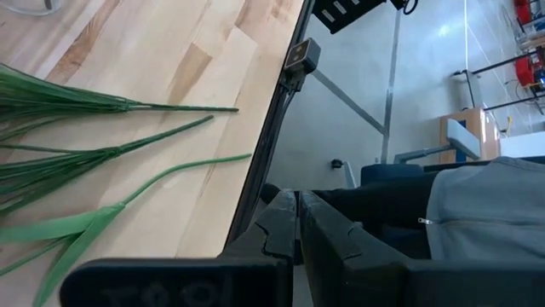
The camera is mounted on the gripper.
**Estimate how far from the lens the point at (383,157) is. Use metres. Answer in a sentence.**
From the viewpoint of this photo, the point at (383,157) is 2.168 m away.

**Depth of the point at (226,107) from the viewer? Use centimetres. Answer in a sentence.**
The point at (226,107) is at a depth of 36.0 cm.

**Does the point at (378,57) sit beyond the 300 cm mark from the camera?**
no

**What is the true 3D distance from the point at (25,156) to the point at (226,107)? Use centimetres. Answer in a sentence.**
The direct distance between the point at (25,156) and the point at (226,107) works out to 20.6 cm.

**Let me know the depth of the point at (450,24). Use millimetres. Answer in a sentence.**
In camera coordinates, the point at (450,24) has a depth of 3843 mm.

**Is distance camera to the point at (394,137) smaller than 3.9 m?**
yes

